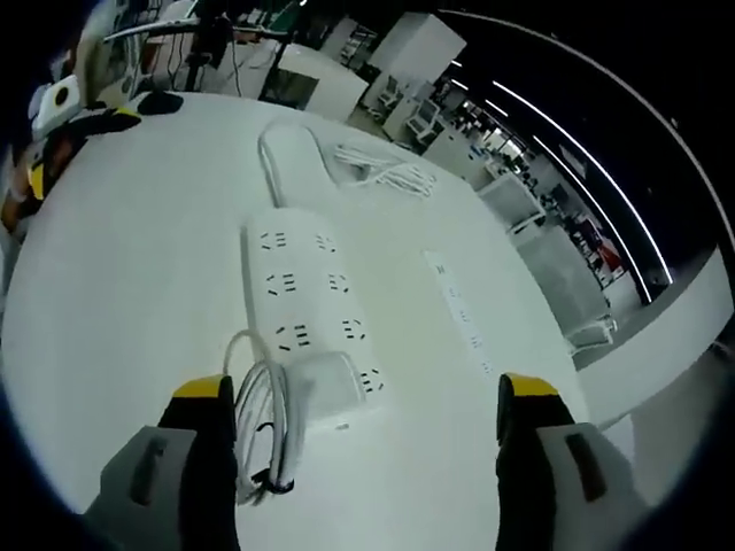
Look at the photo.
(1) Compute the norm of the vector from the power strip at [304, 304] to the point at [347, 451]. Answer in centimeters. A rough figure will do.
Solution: 13 centimeters
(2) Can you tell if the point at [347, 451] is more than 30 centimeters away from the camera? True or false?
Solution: false
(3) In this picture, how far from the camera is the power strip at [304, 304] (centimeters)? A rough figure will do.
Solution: 19 centimeters
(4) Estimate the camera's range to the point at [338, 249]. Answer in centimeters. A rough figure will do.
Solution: 26 centimeters
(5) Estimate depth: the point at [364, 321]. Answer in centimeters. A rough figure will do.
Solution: 22 centimeters
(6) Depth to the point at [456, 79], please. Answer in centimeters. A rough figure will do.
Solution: 394 centimeters
